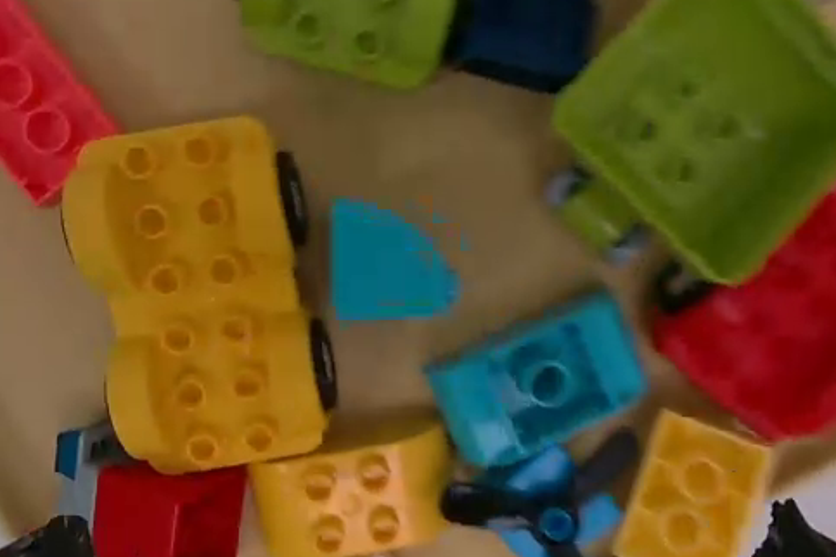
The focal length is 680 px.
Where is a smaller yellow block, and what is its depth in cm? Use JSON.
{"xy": [694, 507], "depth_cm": 19.8}
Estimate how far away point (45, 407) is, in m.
0.212
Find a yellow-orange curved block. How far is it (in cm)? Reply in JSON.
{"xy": [352, 497], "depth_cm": 20.1}
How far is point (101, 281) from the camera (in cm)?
18.3
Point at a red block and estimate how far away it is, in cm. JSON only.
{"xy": [4, 80], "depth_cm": 19.5}
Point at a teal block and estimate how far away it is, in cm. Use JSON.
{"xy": [539, 381], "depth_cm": 19.9}
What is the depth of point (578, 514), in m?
0.197
